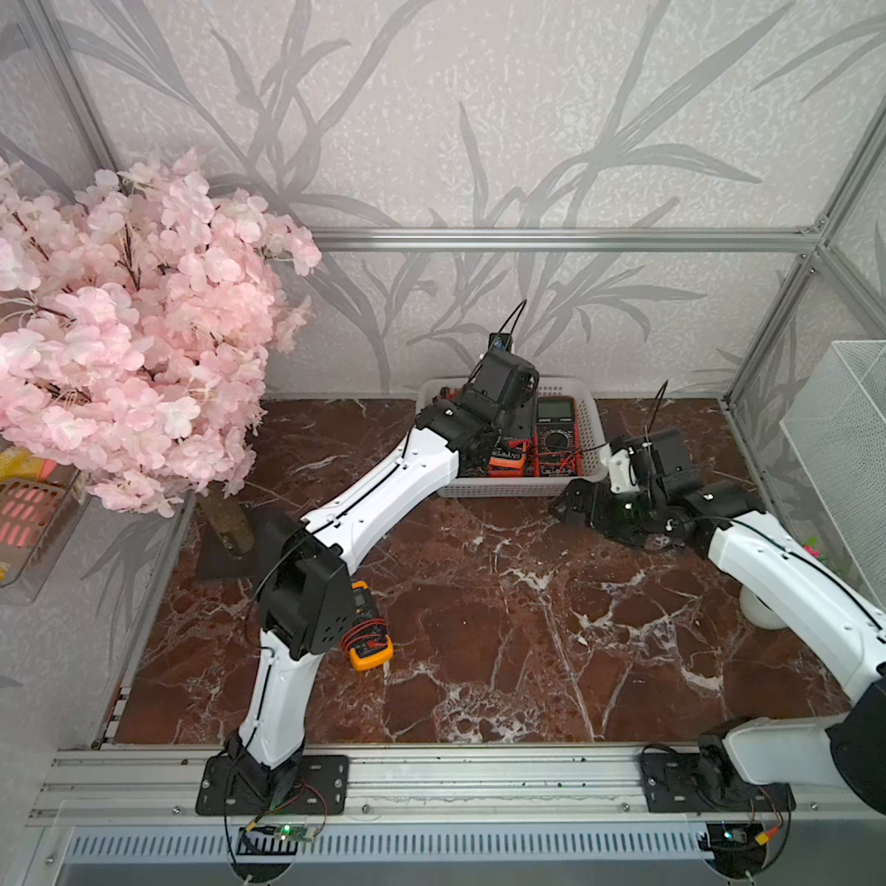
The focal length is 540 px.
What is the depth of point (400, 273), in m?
1.041
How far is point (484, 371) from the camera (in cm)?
65.5
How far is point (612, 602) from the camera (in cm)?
93.4
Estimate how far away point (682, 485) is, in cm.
63.4
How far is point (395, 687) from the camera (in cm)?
84.0
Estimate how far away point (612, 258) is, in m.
1.027
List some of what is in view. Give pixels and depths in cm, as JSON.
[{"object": "tree trunk base plate", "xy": [232, 519], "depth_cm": 90.6}, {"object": "aluminium front rail", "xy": [500, 781], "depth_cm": 76.7}, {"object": "pink cherry blossom tree", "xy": [124, 326], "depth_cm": 46.6}]
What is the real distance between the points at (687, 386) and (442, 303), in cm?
61.4
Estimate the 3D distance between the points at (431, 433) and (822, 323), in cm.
82.5
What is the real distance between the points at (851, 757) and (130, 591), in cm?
102.9
